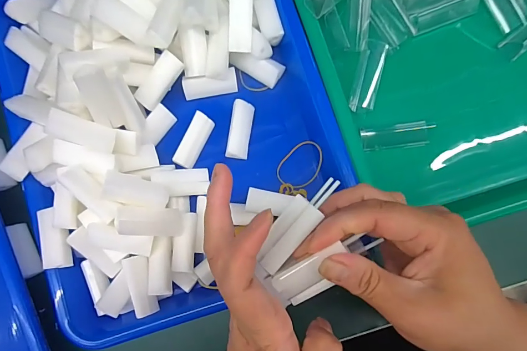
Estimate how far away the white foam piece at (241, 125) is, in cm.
28.4
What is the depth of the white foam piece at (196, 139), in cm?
28.4
